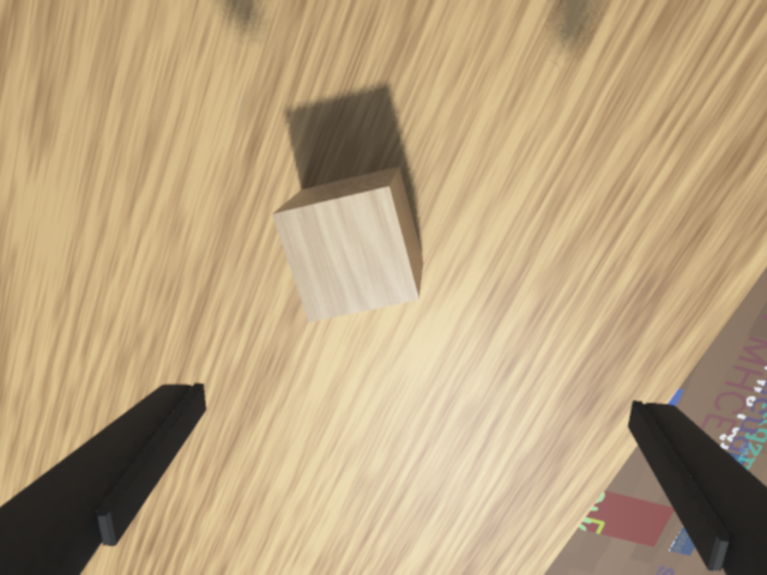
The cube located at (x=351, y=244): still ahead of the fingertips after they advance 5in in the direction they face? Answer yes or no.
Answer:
no
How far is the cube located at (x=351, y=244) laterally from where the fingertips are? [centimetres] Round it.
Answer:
left 2cm
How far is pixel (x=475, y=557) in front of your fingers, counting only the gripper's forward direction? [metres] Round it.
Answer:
0.09m
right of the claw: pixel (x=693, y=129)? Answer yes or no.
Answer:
yes
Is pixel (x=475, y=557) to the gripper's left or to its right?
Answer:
right
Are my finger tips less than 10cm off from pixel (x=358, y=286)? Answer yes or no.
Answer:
yes
